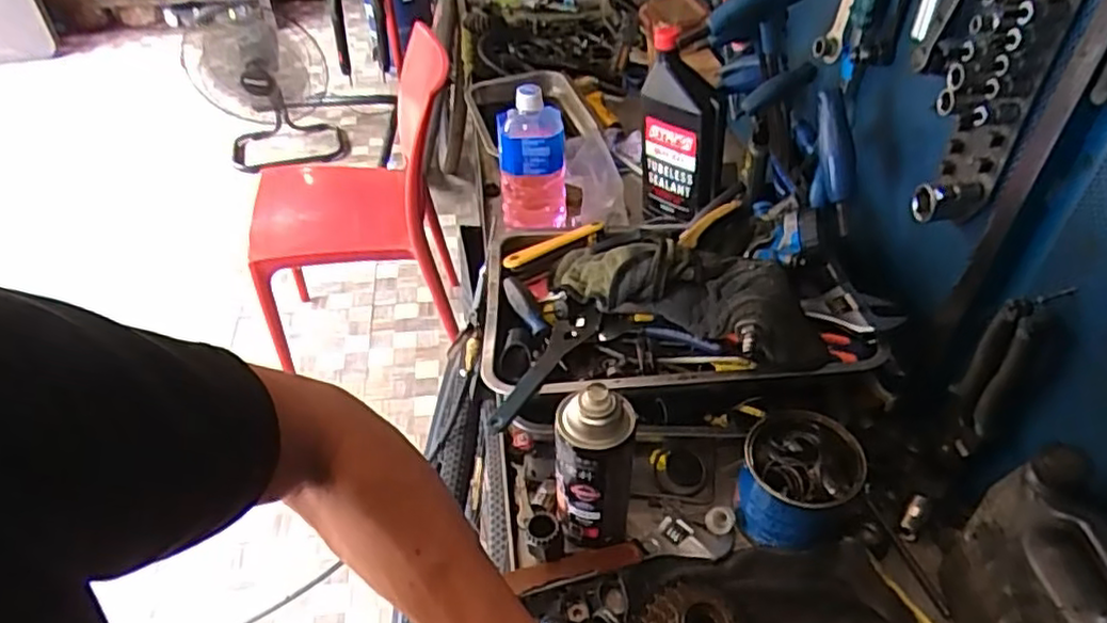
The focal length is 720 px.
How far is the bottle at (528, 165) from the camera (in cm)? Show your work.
Opposite edges: (529, 83), (533, 229)
Physical span ≈ 18.2 cm
Apparent span = √((533 - 529)² + (229 - 83)²) = 146 px
Depth = focal length × physical span / apparent span = 720 × 18.2 / 146 = 89.8 cm
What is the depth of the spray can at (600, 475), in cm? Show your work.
Opposite edges: (595, 383), (595, 547)
Physical span ≈ 14.0 cm
Apparent span = 547 - 383 = 164 px
Depth = focal length × physical span / apparent span = 720 × 14.0 / 164 = 61.5 cm
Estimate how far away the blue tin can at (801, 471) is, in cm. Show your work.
Opposite edges: (799, 410), (799, 549)
Physical span ≈ 12.7 cm
Apparent span = 549 - 410 = 139 px
Depth = focal length × physical span / apparent span = 720 × 12.7 / 139 = 65.8 cm
